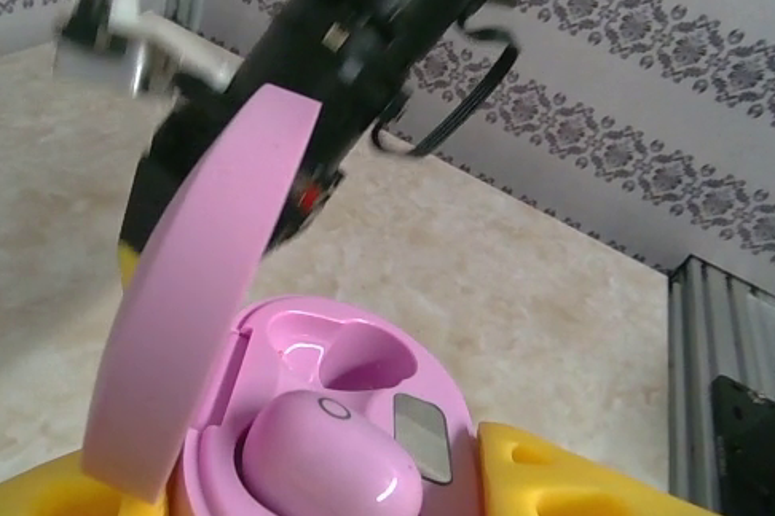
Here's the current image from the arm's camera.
Query: What's the end-to-end length of the lid at (201, 257)? In cm, please. Round it. Leave out the unit.
Result: 5
Query: Between the pink oval plastic charging case at (190, 368) and the lid at (201, 257), how far is it? In cm, please. Round it. Leave out the unit.
Result: 1
